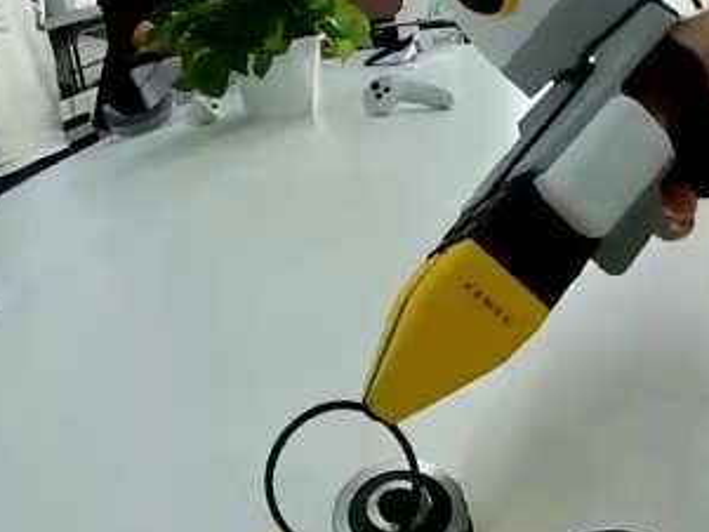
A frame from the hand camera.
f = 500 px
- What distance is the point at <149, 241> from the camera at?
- Around 16.1in
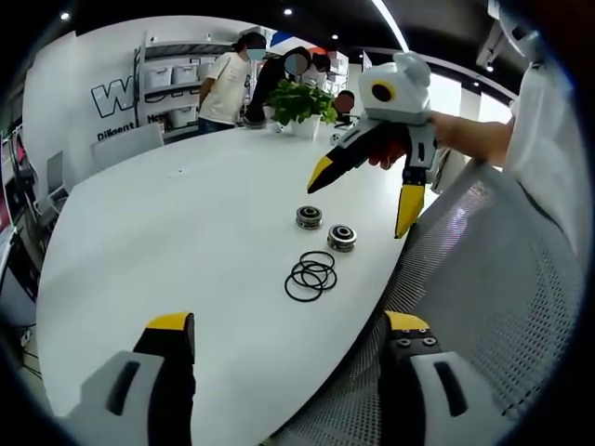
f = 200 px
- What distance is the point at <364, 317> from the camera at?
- Around 7.4in
